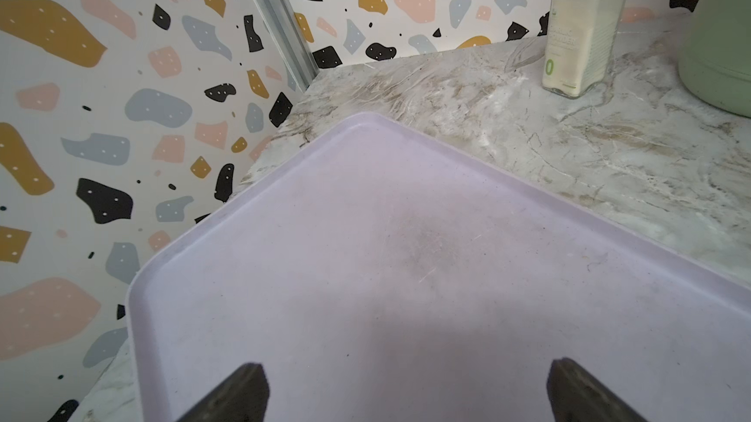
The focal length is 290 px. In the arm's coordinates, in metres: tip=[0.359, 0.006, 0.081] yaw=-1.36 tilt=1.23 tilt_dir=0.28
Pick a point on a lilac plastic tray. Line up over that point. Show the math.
Lilac plastic tray: pixel (406, 280)
Where the gripper would land: (439, 415)
Gap right in the image ≈ -0.017 m
Gap up in the image ≈ 0.073 m
Image right, in the arm's axes = (cos(yaw), sin(yaw)) = (cos(-1.36), sin(-1.36)) = (0.209, -0.978)
Image up, in the arm's axes = (-sin(yaw), cos(yaw)) = (0.978, 0.209)
Move = gap right × image right + gap up × image up = -0.017 × (0.209, -0.978) + 0.073 × (0.978, 0.209) = (0.068, 0.032) m
New position = tip + move = (0.359, 0.006) + (0.068, 0.032) = (0.427, 0.038) m
Length of the move = √(0.068² + 0.032²) = 0.075 m
Already lined up (within 0.02 m)? 0.075 ≥ 0.02, so no
